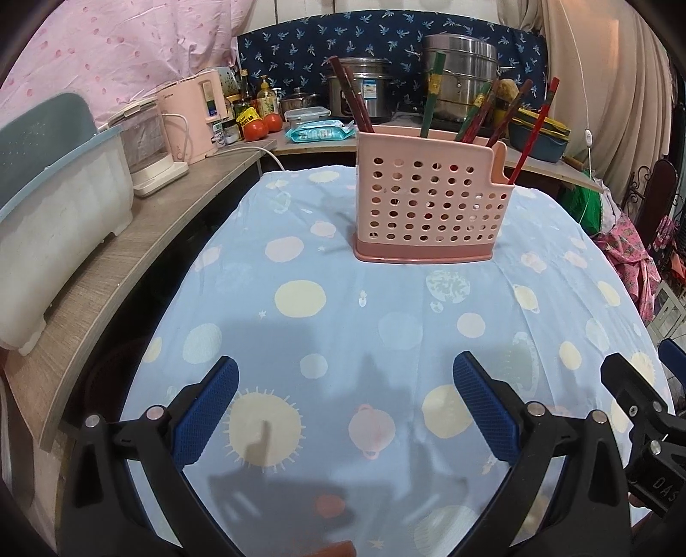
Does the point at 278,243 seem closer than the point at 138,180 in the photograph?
Yes

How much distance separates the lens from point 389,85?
30.84 inches

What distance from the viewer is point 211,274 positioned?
301 millimetres

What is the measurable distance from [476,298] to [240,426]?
260 millimetres

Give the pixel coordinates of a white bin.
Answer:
(56, 223)

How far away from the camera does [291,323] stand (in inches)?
9.77

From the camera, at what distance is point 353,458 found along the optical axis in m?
0.158

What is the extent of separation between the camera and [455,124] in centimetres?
70.5

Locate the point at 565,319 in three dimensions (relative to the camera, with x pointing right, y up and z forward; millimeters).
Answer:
(261, -49, 226)

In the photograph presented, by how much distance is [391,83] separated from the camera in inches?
37.03

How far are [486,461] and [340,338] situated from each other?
0.168 metres

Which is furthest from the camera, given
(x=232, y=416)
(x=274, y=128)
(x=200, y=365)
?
(x=274, y=128)

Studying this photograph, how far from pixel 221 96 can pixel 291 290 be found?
599 millimetres

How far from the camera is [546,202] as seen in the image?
446mm

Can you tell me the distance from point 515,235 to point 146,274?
54.2 centimetres

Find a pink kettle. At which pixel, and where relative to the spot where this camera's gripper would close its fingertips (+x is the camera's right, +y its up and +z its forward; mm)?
(193,116), offset (-387, 452, 374)

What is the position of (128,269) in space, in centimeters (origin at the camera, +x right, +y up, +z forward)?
(-27.7, 1.1, 25.6)

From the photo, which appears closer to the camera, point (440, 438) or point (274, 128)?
point (440, 438)

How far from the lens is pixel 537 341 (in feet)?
0.696
